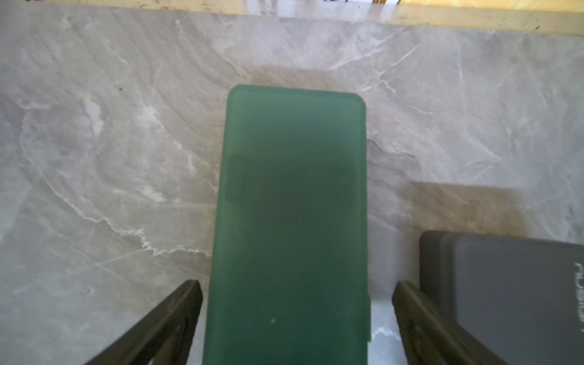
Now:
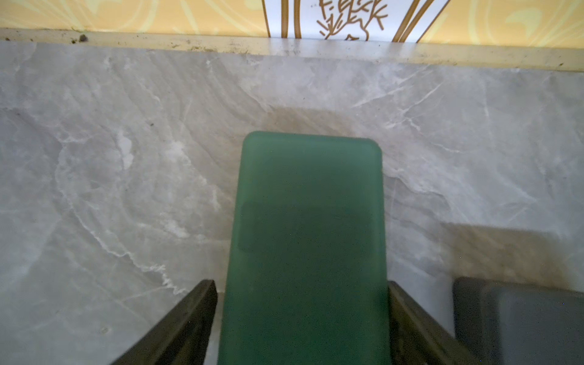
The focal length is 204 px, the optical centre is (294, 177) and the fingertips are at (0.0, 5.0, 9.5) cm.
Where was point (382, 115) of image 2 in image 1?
[358, 78]
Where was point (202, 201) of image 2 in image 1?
[177, 166]
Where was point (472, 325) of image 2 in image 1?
[432, 270]
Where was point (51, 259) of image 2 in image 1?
[25, 226]
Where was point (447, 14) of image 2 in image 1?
out of view
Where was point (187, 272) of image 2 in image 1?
[166, 235]
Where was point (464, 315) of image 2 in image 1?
[426, 264]
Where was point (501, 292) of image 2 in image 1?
[458, 239]
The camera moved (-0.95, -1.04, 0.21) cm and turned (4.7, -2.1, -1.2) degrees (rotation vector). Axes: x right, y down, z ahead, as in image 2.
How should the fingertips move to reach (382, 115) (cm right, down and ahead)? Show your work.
Same point in image 1: (358, 78)
Lens distortion: small, but non-square pixels can throw off triangulation
Estimated depth ≈ 13.1 cm
Right of the camera ≈ 5.7 cm
Down from the camera ≈ -3.7 cm
From the fingertips = (right, down, depth) - fingertips = (5.7, -3.7, 13.1) - (0.0, 5.0, 9.5) = (5.7, -8.7, 3.6) cm
Between the fingers? no
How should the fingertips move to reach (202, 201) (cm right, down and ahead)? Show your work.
Same point in image 1: (177, 166)
Lens distortion: small, but non-square pixels can throw off triangulation
Estimated depth ≈ 11.8 cm
Right of the camera = (x - centre x) · depth / focal length = (202 - 294) · 11.8 / 204 = -5.3 cm
Down from the camera = (y - centre y) · depth / focal length = (201 - 177) · 11.8 / 204 = 1.4 cm
From the fingertips = (right, down, depth) - fingertips = (-5.3, 1.4, 11.8) - (0.0, 5.0, 9.5) = (-5.3, -3.6, 2.3) cm
Between the fingers? no
